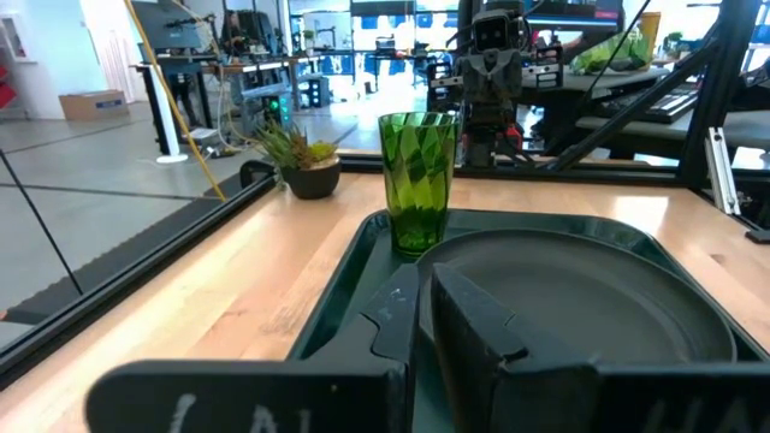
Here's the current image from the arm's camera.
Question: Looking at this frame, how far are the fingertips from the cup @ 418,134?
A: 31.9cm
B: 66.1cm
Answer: A

